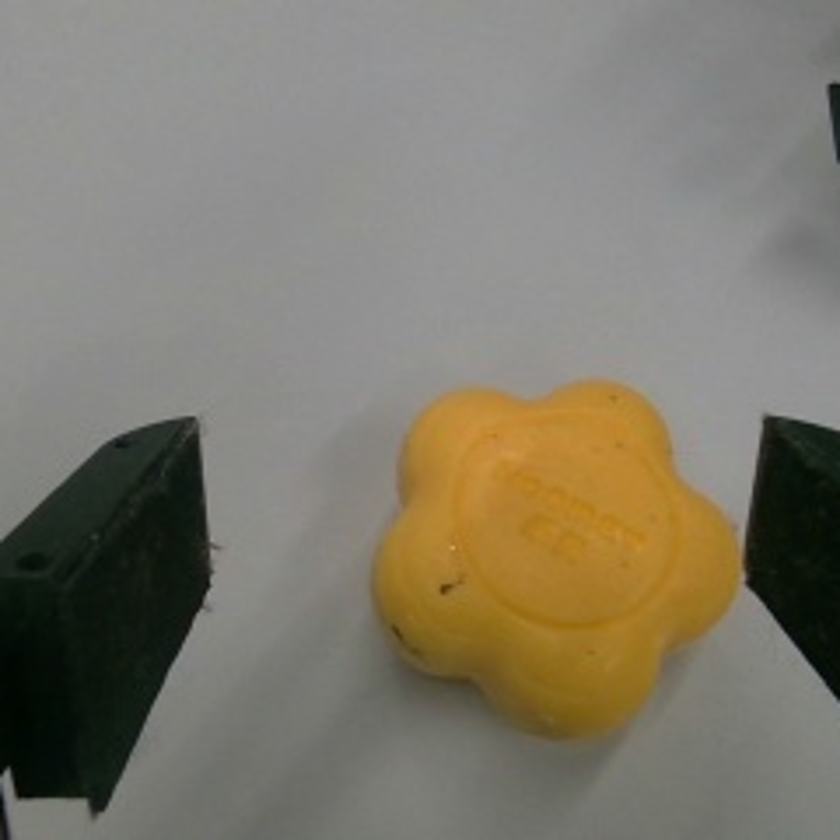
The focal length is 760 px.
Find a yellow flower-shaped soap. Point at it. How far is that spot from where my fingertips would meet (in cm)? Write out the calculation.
Where the fingertips would meet: pixel (464, 470), depth ≈ 11.4 cm
Yellow flower-shaped soap: pixel (554, 554), depth ≈ 12.5 cm
Ahead = object depth − fingertip depth = 12.5 − 11.4 = 1.1 cm
Right of the fingertips ≈ 1.6 cm
Down from the fingertips ≈ 1.5 cm
Total distance = √(ahead² + right² + down²) = √(1.1² + 1.6² + 1.5²) = 2.5 cm
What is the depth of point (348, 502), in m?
0.165
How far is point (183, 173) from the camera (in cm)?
20.5
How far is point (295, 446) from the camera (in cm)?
17.0
